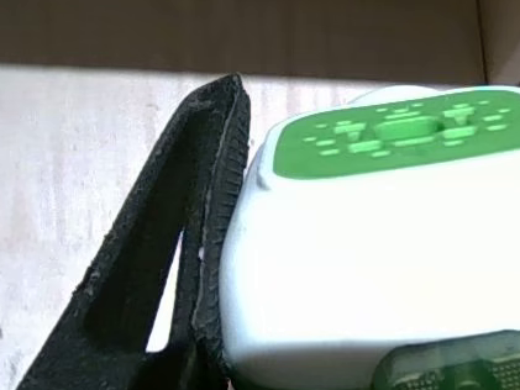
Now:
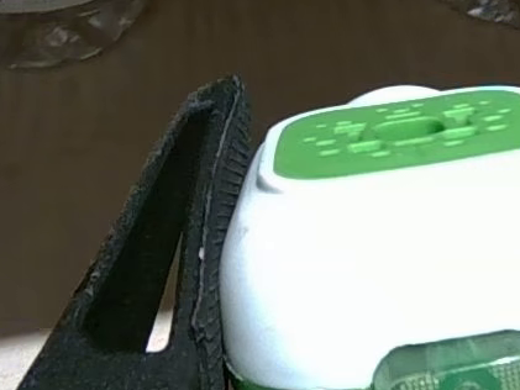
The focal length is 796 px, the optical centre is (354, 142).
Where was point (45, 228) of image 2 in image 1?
[33, 12]
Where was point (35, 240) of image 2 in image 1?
[27, 17]
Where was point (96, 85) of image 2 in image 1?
out of view
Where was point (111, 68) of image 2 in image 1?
out of view
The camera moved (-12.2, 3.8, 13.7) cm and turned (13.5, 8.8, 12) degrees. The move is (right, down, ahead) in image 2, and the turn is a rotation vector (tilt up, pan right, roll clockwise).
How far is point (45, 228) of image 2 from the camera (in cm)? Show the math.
Match in image 1: (33, 12)
Lens distortion: small
With the camera's turn undone = (33, 12) rotated by (-13.5, -8.8, -12) degrees = (-121, 286)
Disparity in x = -121 − 45 = -166 px
Pixels from centre = -121 − 354 = -475 px
Depth = (focal length × move right − pixels from centre × move ahead) / disparity = (796 × (-12.2) − (-475) × 13.7) / (-166) = (-9711.2 − (-6507.5)) / (-166) = -3203.7 / (-166) = 19.3 cm
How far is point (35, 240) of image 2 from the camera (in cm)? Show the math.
Match in image 1: (27, 17)
Lens distortion: small
With the camera's turn undone = (27, 17) rotated by (-13.5, -8.8, -12) degrees = (-127, 292)
Disparity in x = -127 − 35 = -162 px
Pixels from centre = -127 − 354 = -481 px
Depth = (focal length × move right − pixels from centre × move ahead) / disparity = (796 × (-12.2) − (-481) × 13.7) / (-162) = (-9711.2 − (-6589.7)) / (-162) = -3121.5 / (-162) = 19.3 cm
